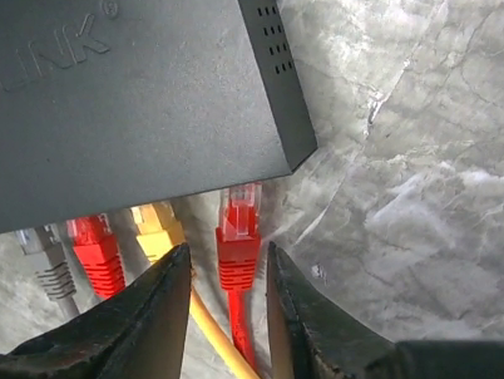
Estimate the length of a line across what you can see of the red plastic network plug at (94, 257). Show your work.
True span ≈ 1.4 cm
Edges: (80, 262), (117, 250)
Span in the image = sqrt((117 - 80)^2 + (262 - 250)^2) = 39 px
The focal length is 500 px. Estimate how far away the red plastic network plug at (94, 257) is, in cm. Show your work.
Depth = focal length * true span / span in the image = 500 * 1.4 / 39 = 17.9 cm
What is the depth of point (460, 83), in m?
0.124
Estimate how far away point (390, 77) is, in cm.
13.0
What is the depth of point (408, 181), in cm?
13.8
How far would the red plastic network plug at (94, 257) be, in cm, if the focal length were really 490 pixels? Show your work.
Depth = focal length * true span / span in the image = 490 * 1.4 / 39 = 17.6 cm
